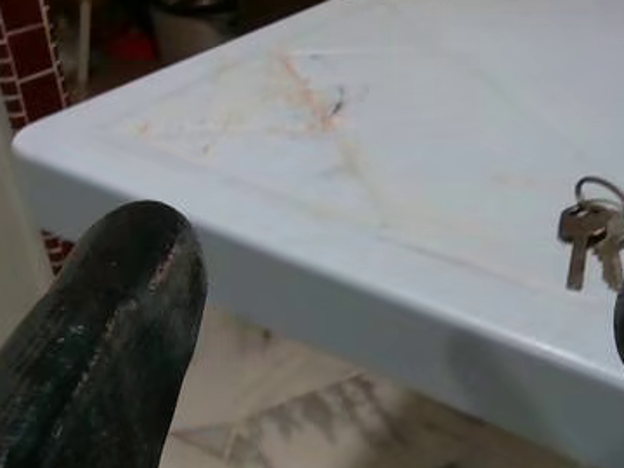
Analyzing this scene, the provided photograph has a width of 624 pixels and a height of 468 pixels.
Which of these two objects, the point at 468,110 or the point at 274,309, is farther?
the point at 468,110

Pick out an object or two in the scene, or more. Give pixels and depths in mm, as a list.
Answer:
- keys [597,227]: 275 mm

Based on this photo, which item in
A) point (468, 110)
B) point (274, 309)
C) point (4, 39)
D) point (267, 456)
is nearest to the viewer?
point (274, 309)

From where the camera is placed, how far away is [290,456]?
1.030 meters

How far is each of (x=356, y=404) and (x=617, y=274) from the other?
2.920 feet

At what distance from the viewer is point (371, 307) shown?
0.258 m

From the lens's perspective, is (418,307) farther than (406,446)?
No

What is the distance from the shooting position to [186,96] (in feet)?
1.306

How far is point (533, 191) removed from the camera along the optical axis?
30.9 centimetres

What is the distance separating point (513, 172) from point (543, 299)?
9.5cm

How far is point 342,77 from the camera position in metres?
0.421

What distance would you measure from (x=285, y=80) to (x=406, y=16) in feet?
0.523

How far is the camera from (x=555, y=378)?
22.5cm

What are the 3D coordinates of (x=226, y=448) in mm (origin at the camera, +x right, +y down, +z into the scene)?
(-123, 312, 1047)

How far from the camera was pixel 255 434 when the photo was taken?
3.496 ft

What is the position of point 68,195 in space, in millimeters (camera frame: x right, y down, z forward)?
(-112, -18, 337)

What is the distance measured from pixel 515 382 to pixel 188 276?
0.168 m

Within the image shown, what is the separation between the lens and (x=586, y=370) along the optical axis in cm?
21.8
